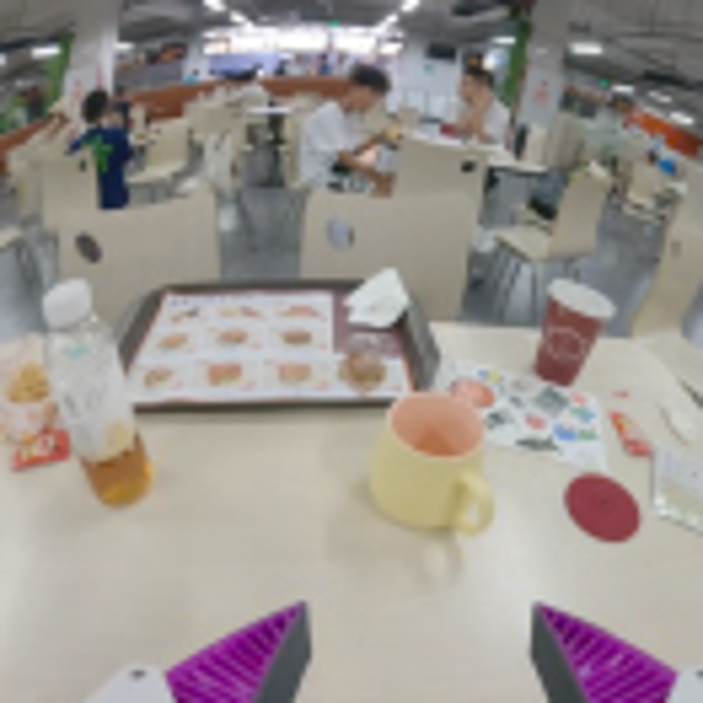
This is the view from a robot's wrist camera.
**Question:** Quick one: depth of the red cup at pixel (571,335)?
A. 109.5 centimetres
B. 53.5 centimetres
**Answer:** B

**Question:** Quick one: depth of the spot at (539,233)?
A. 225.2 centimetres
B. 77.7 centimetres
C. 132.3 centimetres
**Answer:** A

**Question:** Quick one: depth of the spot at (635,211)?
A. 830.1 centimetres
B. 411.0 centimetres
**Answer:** B

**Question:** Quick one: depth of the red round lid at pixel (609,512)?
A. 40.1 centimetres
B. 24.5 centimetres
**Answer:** A

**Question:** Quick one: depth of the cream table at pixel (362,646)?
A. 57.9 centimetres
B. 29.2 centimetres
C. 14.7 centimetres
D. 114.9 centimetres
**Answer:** B

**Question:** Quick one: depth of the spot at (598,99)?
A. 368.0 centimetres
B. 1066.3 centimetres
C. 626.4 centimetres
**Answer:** C

